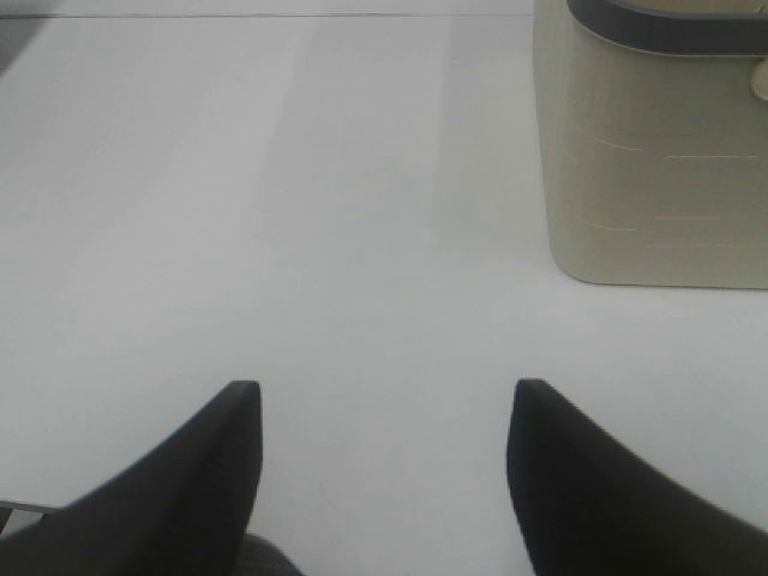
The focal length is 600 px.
beige plastic bin pixel = (654, 144)
